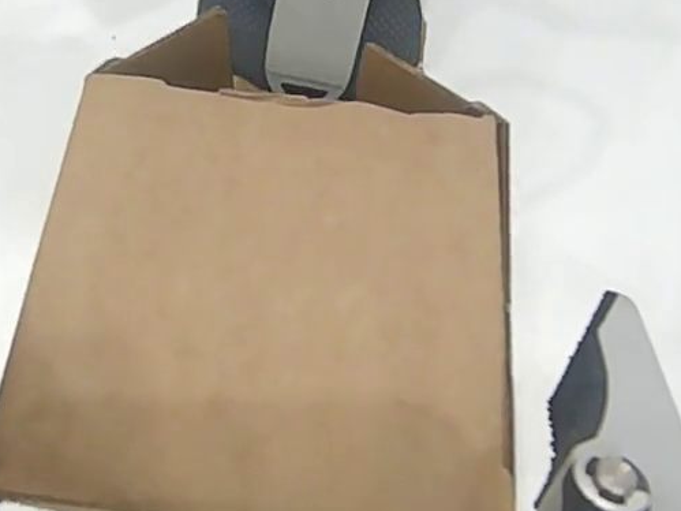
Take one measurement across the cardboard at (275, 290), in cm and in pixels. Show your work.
Actual span ≈ 7.9 cm
Endpoints: (40, 243), (508, 338)
Apparent span = √((508 - 40)² + (338 - 243)²) = 478 px
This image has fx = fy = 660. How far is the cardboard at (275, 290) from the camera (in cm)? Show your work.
Distance = focal length · actual span / apparent span = 660 · 7.9 / 478 = 10.9 cm
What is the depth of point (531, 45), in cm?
23.6
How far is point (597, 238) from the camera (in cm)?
20.3
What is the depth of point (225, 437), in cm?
9.6
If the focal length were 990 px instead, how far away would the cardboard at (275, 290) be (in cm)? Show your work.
Distance = focal length · actual span / apparent span = 990 · 7.9 / 478 = 16.4 cm
